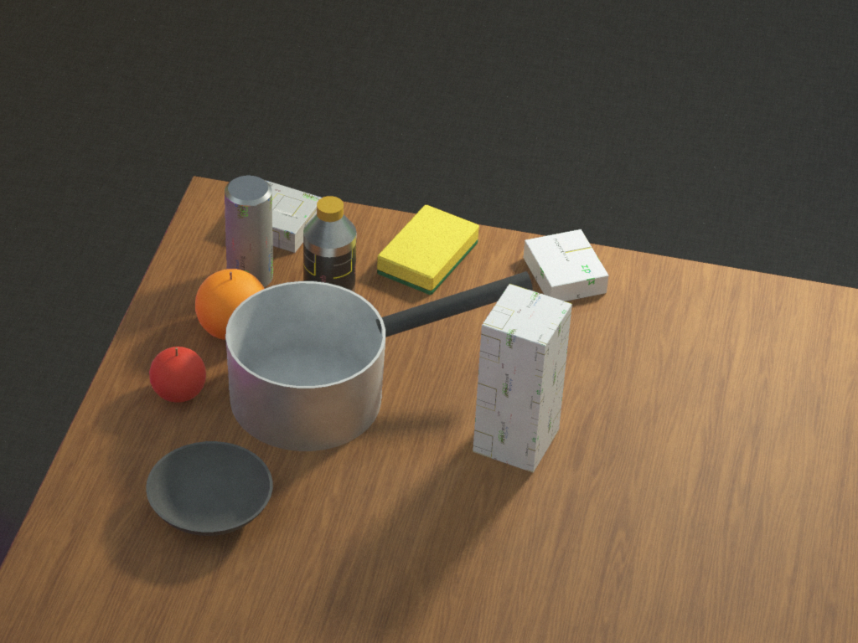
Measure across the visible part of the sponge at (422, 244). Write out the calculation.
True size: about 8.1 cm
Edge pixels: (403, 227), (452, 271)
Size in the image = sqrt((452 - 403)^2 + (271 - 227)^2) = 66 px
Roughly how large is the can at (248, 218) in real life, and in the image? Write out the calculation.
True size: about 11.2 cm
Edge pixels: (248, 176), (249, 272)
Size in the image = sqrt((249 - 248)^2 + (272 - 176)^2) = 96 px
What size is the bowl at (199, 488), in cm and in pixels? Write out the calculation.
True size: about 12.9 cm
Edge pixels: (146, 488), (271, 488)
Size in the image = 271 - 146 = 125 px
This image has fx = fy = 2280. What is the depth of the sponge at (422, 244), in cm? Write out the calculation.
Distance from the camera = focal length * true size / size in the image = 2280 * 8.1 / 66 = 279.8 cm
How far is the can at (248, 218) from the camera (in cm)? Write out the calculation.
Distance from the camera = focal length * true size / size in the image = 2280 * 11.2 / 96 = 266.0 cm
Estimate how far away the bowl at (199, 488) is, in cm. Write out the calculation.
Distance from the camera = focal length * true size / size in the image = 2280 * 12.9 / 125 = 235.3 cm
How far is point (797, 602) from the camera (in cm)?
229.6
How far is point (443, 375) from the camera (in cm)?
252.6
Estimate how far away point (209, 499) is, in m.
2.37
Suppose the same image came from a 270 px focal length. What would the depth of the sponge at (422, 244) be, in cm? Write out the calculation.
Distance from the camera = focal length * true size / size in the image = 270 * 8.1 / 66 = 33.1 cm
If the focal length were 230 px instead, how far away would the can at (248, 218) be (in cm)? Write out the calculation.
Distance from the camera = focal length * true size / size in the image = 230 * 11.2 / 96 = 26.8 cm
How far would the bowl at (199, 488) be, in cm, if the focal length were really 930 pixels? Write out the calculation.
Distance from the camera = focal length * true size / size in the image = 930 * 12.9 / 125 = 96.0 cm
